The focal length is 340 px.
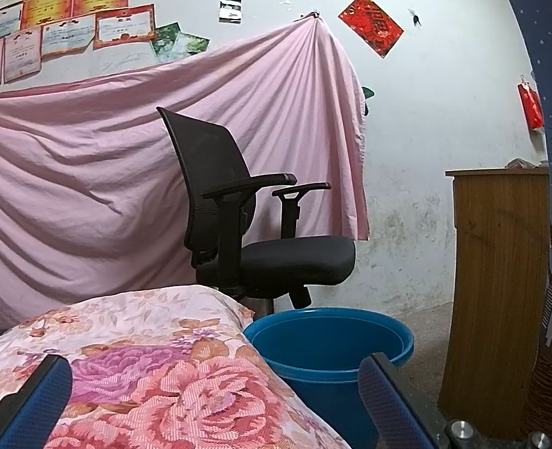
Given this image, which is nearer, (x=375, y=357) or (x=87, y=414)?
(x=375, y=357)

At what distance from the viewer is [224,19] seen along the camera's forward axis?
1.344 meters

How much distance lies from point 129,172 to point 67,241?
36.4cm

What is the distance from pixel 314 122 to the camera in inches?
56.82

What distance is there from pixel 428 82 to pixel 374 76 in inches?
16.05

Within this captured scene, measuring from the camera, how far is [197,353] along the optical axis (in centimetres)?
32.4

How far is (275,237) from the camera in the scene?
1399 millimetres

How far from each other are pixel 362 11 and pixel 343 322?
1739mm

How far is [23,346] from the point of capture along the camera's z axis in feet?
1.106

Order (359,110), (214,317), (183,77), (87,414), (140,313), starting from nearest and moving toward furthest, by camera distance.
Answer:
(87,414)
(214,317)
(140,313)
(183,77)
(359,110)

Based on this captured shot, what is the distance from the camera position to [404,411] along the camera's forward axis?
2.97 inches

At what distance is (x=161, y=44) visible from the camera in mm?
1262

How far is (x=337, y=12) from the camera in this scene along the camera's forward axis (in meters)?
1.524

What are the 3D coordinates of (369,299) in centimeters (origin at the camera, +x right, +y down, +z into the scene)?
(48.0, 36.1, 161.5)

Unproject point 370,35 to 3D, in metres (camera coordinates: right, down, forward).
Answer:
(0.566, -1.041, 1.587)

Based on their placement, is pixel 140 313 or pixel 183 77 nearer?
pixel 140 313

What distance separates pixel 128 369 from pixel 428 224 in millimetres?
1746

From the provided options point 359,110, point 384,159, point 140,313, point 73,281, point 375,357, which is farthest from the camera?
point 384,159

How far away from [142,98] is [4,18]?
0.950m

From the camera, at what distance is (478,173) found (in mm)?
729

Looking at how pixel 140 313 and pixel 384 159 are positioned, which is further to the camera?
pixel 384 159

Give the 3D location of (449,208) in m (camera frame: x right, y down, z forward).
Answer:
(1.022, -0.118, 1.766)

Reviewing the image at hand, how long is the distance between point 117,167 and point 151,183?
148 mm
